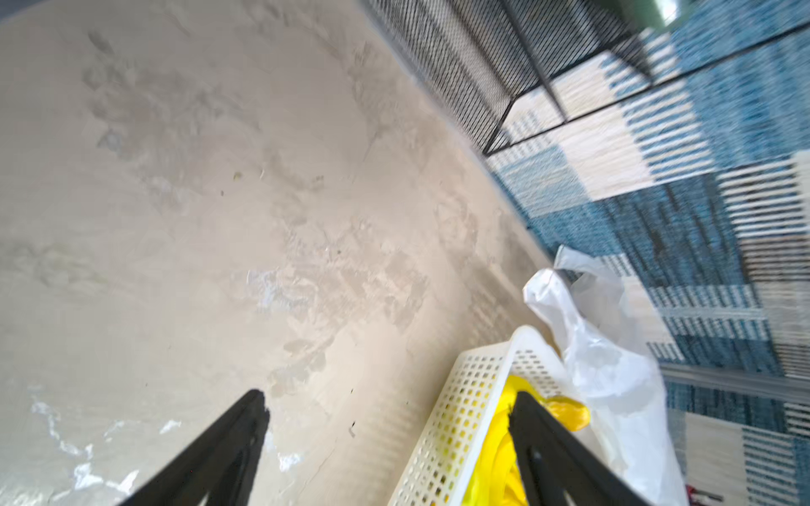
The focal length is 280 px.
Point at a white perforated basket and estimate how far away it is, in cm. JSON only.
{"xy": [434, 480], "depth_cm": 27.9}
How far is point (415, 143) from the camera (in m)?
0.418
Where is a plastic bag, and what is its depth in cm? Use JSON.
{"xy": [611, 366], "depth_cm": 36.3}
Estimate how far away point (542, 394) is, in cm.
39.7
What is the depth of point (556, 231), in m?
0.587
